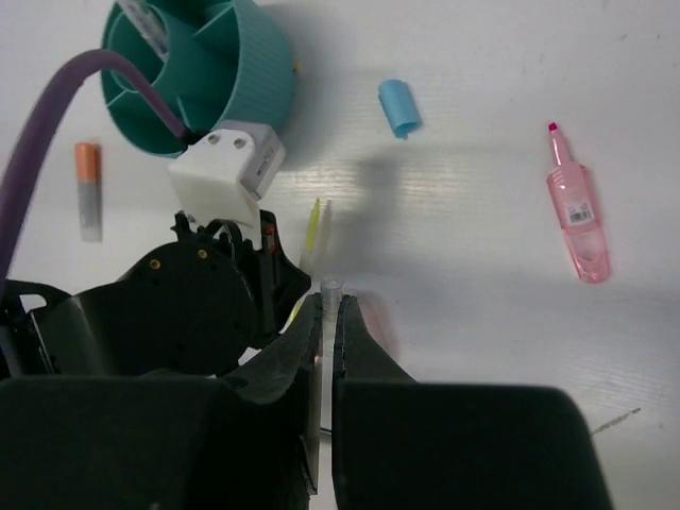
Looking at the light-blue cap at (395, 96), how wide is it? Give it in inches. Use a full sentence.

In reality, the light-blue cap at (395, 96) is 0.9 in wide.

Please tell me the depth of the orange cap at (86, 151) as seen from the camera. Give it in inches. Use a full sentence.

In camera coordinates, the orange cap at (86, 151) has a depth of 18.9 in.

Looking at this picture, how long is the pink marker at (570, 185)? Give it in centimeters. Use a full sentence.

The estimated length of the pink marker at (570, 185) is 11.8 cm.

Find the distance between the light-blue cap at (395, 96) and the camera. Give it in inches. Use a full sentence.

In this image, the depth of the light-blue cap at (395, 96) is roughly 12.9 in.

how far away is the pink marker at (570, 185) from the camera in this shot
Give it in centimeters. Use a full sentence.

The estimated depth of the pink marker at (570, 185) from the camera is 29.2 cm.

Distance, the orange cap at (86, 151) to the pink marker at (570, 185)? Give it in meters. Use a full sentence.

The distance separating the orange cap at (86, 151) and the pink marker at (570, 185) is roughly 0.503 m.

